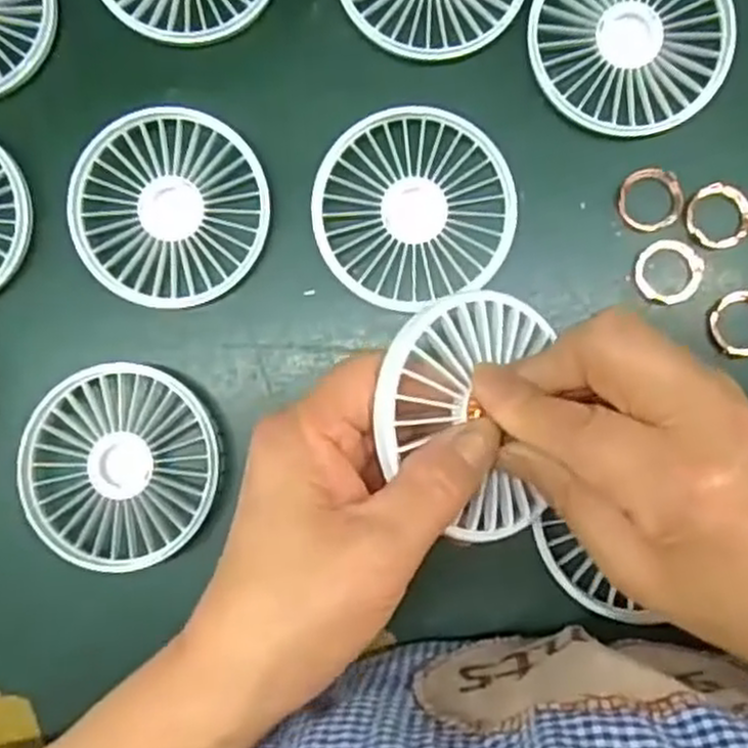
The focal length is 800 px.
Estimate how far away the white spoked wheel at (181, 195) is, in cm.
36.2
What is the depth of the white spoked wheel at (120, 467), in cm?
35.8
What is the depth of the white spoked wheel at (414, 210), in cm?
35.8
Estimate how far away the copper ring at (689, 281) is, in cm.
35.1
